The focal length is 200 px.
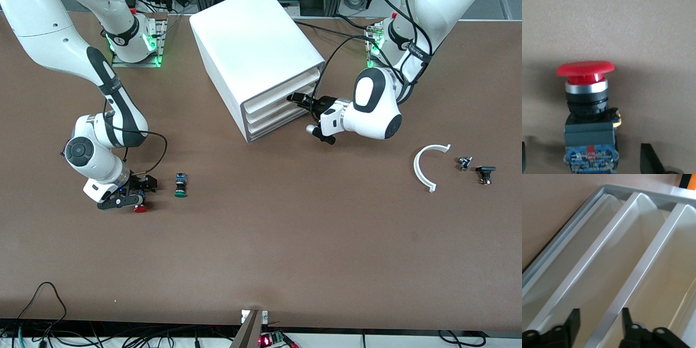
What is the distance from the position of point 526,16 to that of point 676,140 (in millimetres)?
150

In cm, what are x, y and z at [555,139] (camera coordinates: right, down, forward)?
(-4.4, 4.2, 16.0)

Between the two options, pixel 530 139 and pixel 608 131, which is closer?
pixel 608 131

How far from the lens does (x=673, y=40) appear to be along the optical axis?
0.484 ft

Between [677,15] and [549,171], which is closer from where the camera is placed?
[677,15]

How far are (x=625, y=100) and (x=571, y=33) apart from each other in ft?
0.215

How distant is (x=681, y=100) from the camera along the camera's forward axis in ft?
0.512

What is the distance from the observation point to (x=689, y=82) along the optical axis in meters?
0.154

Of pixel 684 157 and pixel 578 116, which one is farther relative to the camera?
pixel 684 157

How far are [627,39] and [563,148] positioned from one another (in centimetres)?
10.1

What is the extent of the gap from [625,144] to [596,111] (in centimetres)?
4.8

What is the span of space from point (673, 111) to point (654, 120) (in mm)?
16

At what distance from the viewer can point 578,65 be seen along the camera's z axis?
5.07 inches

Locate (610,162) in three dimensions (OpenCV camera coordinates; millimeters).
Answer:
(1, 51, 136)

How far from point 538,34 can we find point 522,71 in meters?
0.031

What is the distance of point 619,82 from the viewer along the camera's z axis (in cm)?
15.2

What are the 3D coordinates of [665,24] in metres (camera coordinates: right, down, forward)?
(0.042, -0.046, 0.145)

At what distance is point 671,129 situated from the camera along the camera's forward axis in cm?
16.0

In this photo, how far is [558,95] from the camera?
153 mm

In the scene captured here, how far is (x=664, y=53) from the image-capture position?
14.9 centimetres

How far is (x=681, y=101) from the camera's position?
156 millimetres
